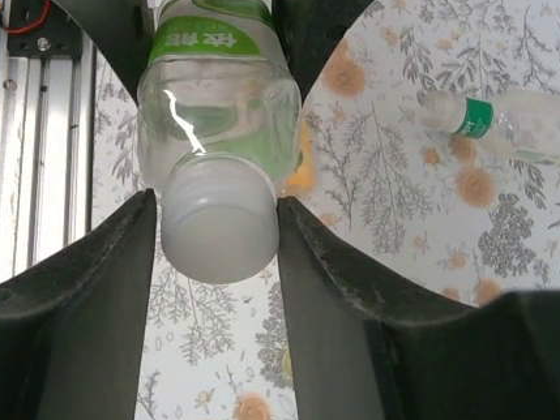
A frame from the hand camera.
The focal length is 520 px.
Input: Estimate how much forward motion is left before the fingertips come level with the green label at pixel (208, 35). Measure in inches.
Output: approx. 2.7in
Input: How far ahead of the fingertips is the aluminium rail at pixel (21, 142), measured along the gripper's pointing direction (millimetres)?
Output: approx. 223mm
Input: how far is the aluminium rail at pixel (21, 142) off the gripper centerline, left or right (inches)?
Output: left: 7.3in
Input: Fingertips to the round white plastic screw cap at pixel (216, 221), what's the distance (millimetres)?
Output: approx. 17mm
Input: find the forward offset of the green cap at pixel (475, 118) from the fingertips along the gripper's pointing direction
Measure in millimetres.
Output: approx. 250mm
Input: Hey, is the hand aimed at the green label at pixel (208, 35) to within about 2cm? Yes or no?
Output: yes
